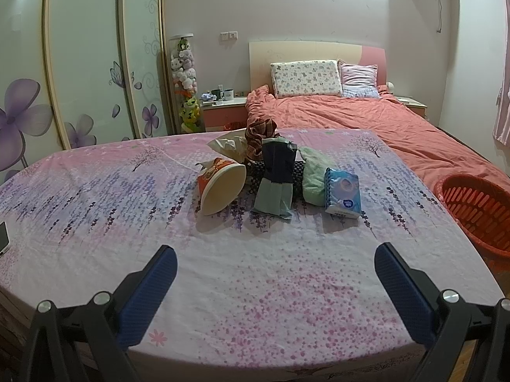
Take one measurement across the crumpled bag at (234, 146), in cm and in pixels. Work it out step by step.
Physical size: about 6.1 cm
Endpoints: (212, 149), (247, 145)
Size in the image = sqrt((247 - 212)^2 + (149 - 145)^2) = 35 px
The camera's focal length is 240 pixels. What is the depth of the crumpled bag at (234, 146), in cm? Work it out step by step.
Depth = focal length * physical size / size in the image = 240 * 6.1 / 35 = 41.8 cm
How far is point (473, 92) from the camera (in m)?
1.96
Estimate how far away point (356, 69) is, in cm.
214.0
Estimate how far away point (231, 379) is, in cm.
16.5
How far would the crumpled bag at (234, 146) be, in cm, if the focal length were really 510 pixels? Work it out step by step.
Depth = focal length * physical size / size in the image = 510 * 6.1 / 35 = 88.9 cm
